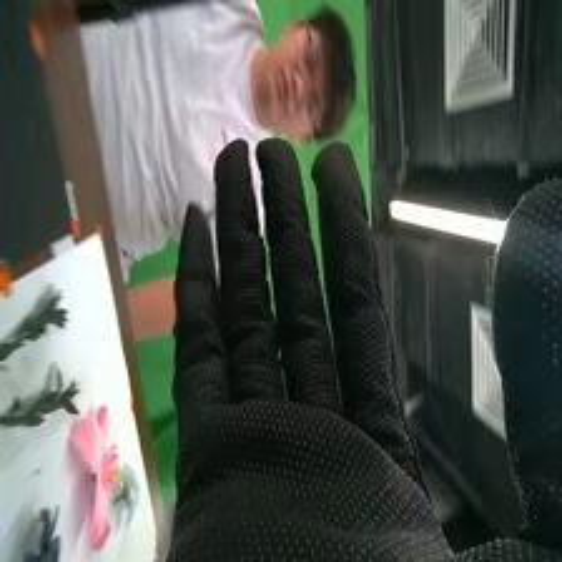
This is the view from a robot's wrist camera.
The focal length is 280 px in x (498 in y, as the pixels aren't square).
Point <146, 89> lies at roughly 667 millimeters from the camera.
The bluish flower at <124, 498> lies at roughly 341 millimeters from the camera.
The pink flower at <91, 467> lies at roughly 271 millimeters from the camera.
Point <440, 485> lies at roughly 3289 millimeters from the camera.
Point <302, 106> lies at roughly 708 millimeters from the camera.
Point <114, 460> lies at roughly 299 millimeters from the camera.
